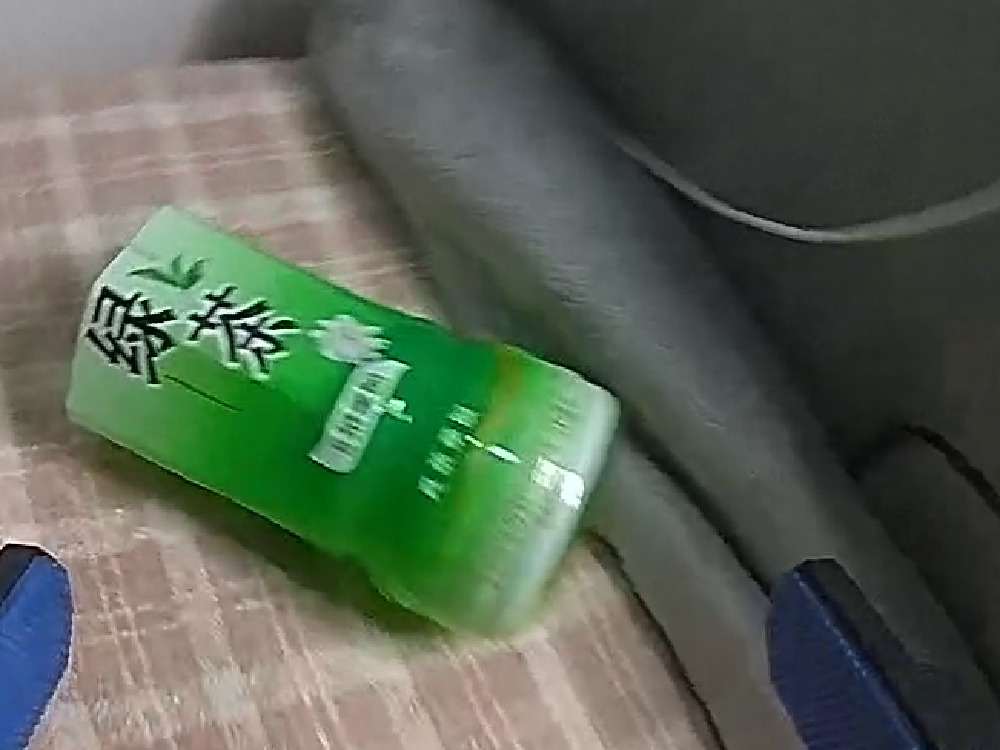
Is the claim 'the green cup is not on the left side of the photo' correct? No
If you swept your gaze across the photo from one side edge to the other, which edge, right or left, should you start from to reach the green cup as early as possible? Left
